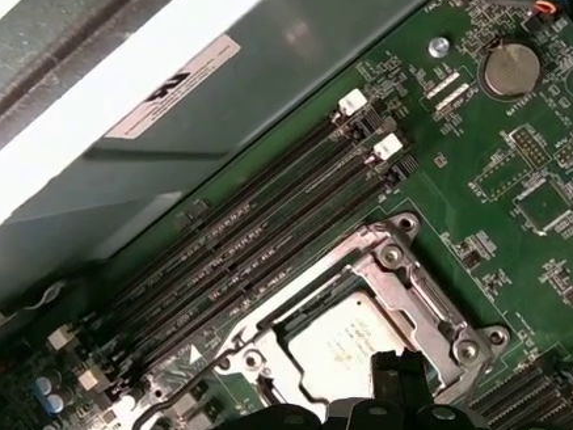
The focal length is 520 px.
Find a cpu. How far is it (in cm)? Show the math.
Pixel: (333, 344)
Edges: (306, 386), (388, 320)
Size in pixels = sqrt((388 - 306)**2 + (386 - 320)**2) = 105 px
Physical size ~ 4.2 cm
Distance = focal length * physical size / size in pixels = 520 * 4.2 / 105 = 20.8 cm
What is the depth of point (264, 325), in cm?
20.8
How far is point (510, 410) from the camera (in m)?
0.197
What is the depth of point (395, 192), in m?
0.203
